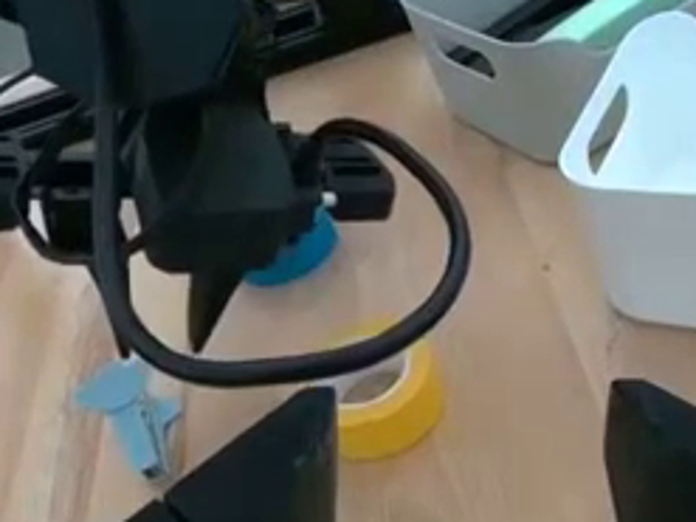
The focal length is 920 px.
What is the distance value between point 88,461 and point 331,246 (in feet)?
0.56

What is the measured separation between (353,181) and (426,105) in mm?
237

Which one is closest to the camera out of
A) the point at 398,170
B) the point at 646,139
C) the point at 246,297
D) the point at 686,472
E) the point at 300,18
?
the point at 686,472

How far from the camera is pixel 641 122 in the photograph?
42.7 cm

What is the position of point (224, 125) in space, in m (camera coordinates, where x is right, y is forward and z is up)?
(-0.042, 0.312, 0.046)

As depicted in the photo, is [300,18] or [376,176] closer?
[376,176]

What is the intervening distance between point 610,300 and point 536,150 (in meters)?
0.12

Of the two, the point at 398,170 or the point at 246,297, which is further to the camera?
the point at 398,170

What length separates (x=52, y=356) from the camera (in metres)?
0.53

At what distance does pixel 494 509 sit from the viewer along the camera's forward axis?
354 mm

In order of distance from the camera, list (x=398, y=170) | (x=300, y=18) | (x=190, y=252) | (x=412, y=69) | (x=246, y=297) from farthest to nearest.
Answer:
(x=300, y=18)
(x=412, y=69)
(x=398, y=170)
(x=246, y=297)
(x=190, y=252)

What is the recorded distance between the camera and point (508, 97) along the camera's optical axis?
49.6cm

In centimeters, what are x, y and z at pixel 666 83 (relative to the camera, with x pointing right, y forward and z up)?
(15.3, 43.3, 8.5)

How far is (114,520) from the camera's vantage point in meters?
0.41

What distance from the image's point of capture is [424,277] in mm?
472

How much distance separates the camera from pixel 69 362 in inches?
20.33

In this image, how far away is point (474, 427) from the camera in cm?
38.7

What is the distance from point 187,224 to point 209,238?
0.035ft

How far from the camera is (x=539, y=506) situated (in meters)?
0.35

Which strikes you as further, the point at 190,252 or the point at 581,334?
the point at 581,334

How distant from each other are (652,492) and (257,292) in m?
0.42

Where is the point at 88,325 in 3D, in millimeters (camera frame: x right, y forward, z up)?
(-150, 537, -38)
